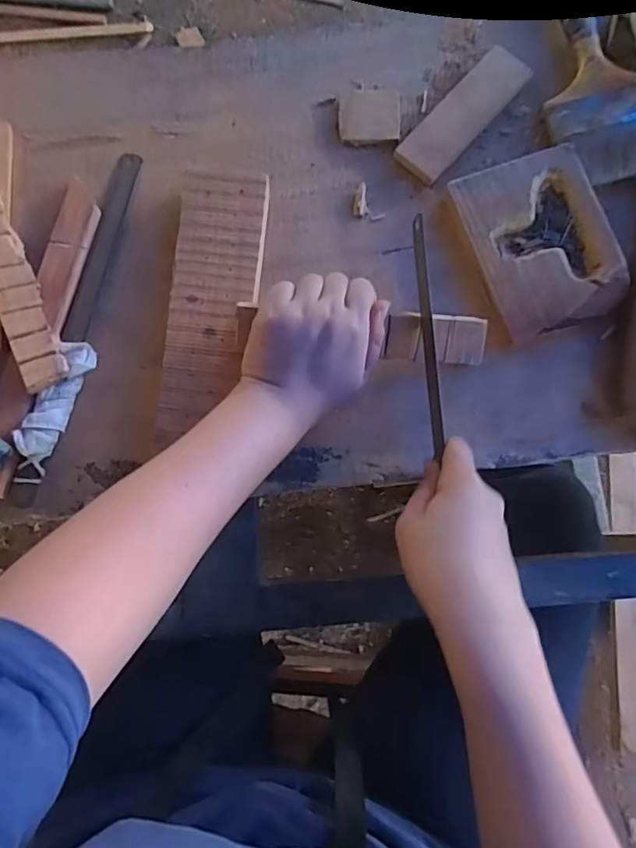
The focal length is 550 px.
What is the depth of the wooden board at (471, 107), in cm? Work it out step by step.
Opposite edges: (518, 58), (408, 171)
Physical size ~ 13.4 cm
Apparent size = sqrt((518 - 408)**2 + (171 - 58)**2) = 158 px
Distance = focal length * physical size / apparent size = 550 * 13.4 / 158 = 46.6 cm
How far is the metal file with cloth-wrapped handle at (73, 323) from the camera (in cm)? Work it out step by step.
Opposite edges: (132, 154), (24, 486)
Physical size ~ 27.2 cm
Apparent size = sqrt((132 - 24)**2 + (486 - 154)**2) = 349 px
Distance = focal length * physical size / apparent size = 550 * 27.2 / 349 = 42.9 cm
